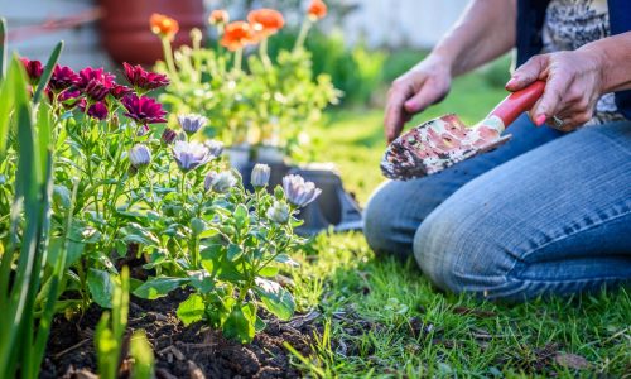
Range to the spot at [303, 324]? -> About 5.2 feet
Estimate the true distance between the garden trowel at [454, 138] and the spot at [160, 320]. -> About 1.4 feet
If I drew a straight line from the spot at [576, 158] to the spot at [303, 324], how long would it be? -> About 1.6 feet
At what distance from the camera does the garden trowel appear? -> About 5.3 feet
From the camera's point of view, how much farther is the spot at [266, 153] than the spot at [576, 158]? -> About 1.8 feet
